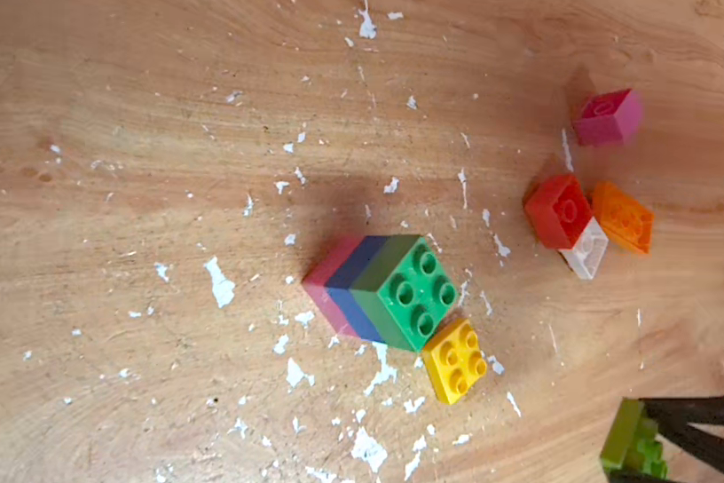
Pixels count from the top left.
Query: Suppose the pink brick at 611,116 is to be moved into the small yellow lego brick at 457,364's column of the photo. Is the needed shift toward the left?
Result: yes
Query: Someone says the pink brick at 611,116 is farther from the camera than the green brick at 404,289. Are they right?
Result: yes
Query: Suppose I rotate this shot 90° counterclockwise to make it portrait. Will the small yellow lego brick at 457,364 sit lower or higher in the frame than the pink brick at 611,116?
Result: lower
